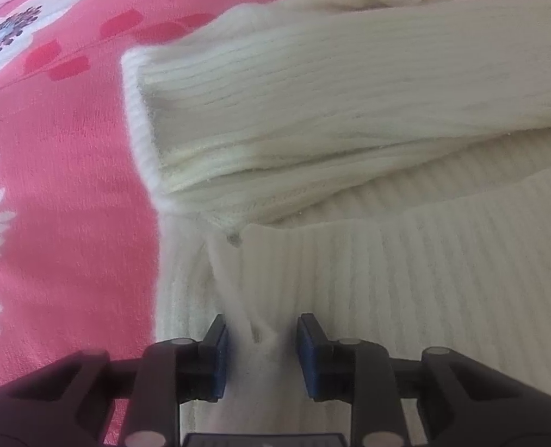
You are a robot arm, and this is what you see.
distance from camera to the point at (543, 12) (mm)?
240
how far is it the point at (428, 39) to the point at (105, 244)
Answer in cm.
24
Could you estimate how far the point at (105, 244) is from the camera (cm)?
22
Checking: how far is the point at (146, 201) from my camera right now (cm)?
24
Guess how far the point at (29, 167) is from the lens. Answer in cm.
27
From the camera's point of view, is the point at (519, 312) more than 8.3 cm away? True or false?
true
